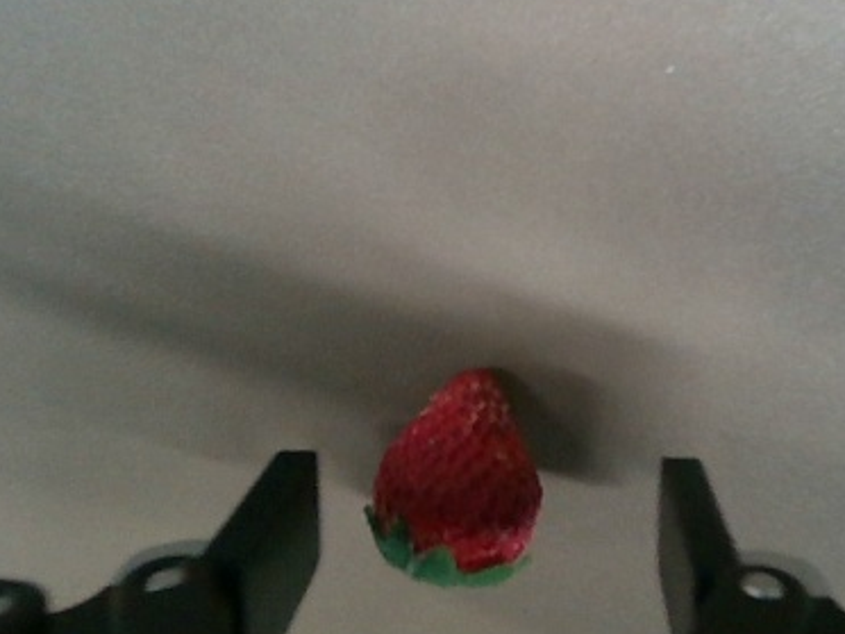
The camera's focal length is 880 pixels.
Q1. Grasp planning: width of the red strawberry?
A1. Around 1.2 in.

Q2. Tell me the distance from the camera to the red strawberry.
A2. Around 6.0 in.

